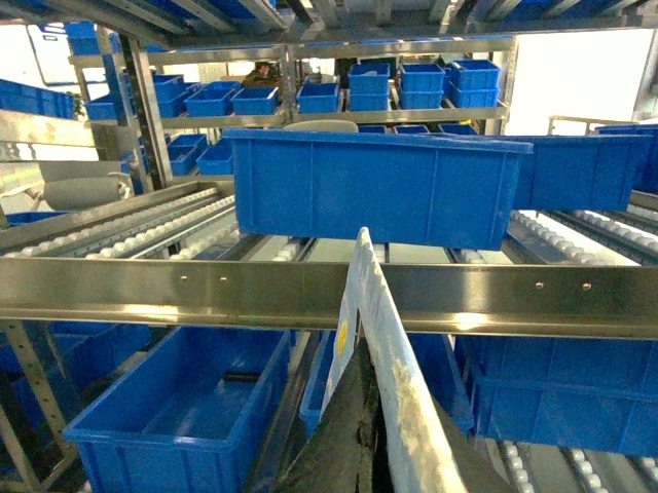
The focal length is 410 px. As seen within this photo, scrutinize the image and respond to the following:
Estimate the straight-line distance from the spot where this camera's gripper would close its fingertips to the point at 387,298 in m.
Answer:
0.013

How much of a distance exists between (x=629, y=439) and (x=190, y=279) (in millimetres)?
1016

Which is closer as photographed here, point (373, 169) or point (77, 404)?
point (373, 169)

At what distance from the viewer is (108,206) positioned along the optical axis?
1.049 m

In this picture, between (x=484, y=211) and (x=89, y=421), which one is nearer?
(x=484, y=211)

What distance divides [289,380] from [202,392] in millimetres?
258

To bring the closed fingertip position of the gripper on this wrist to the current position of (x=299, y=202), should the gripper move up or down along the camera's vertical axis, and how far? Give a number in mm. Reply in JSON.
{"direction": "up", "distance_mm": 112}

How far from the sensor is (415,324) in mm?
571

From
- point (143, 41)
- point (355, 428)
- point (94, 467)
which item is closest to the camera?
point (355, 428)

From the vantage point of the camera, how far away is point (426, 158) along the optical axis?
0.625 metres

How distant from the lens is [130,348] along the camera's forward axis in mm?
1549

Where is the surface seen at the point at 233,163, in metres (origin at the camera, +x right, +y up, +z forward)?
(-0.174, 0.153, 0.675)

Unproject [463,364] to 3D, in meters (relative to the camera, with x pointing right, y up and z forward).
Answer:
(0.323, -0.283, 1.083)

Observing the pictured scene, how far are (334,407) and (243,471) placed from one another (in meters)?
0.938

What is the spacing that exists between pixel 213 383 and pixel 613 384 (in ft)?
3.417

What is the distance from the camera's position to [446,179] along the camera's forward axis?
0.635 meters

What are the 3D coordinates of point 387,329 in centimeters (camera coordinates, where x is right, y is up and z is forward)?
(1.0, -1.6, 8.8)

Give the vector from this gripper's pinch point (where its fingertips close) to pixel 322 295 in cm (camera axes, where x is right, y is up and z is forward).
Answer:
(-3.3, -3.0, 46.7)

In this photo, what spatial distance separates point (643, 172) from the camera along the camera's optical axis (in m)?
1.105

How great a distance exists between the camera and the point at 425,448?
6.5cm

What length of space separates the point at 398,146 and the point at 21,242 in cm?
76.1

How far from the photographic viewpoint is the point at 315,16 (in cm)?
119.7

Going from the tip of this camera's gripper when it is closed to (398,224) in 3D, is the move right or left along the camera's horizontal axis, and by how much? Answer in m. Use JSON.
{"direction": "right", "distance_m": 0.086}

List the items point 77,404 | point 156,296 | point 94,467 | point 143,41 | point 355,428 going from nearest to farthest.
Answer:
point 355,428 → point 156,296 → point 94,467 → point 77,404 → point 143,41

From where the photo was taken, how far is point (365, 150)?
0.632 m

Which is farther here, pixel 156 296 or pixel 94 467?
pixel 94 467

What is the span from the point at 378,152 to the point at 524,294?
0.292m
